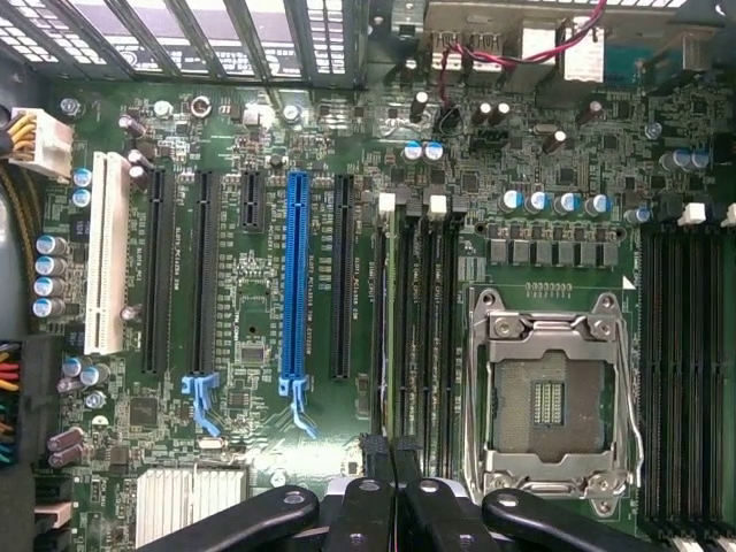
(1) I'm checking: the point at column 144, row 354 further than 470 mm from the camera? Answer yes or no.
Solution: no
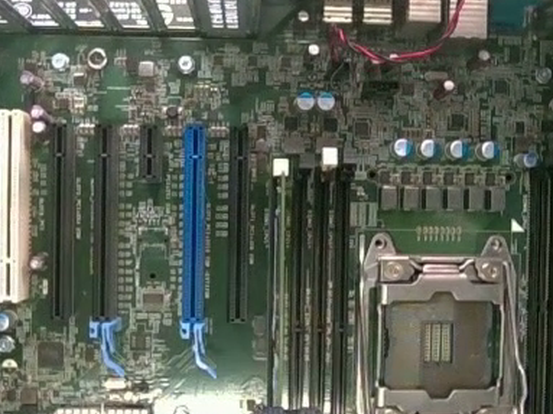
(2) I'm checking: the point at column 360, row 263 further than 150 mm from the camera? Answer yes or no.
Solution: yes
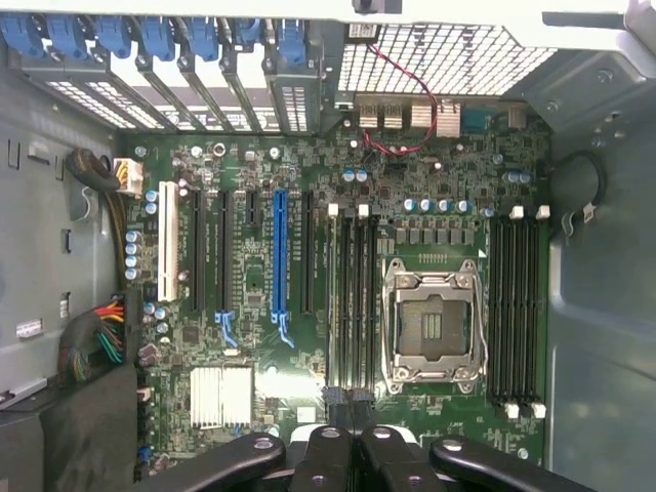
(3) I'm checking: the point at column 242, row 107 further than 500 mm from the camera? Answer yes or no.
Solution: no
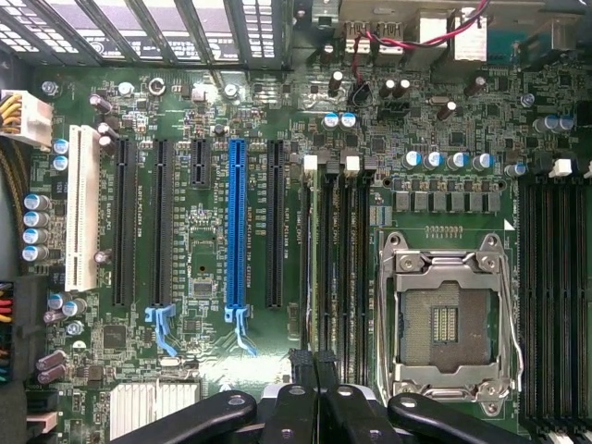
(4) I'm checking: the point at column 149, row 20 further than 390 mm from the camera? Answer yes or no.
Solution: no
